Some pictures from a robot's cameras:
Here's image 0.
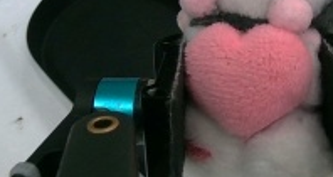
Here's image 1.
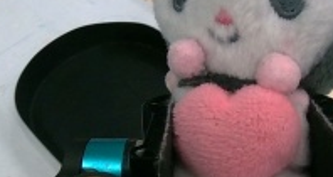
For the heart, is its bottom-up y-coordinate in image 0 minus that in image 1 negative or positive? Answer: Positive
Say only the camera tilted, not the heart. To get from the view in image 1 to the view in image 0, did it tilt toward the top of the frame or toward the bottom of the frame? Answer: Toward the bottom of the frame
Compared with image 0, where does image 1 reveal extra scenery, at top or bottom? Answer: Top
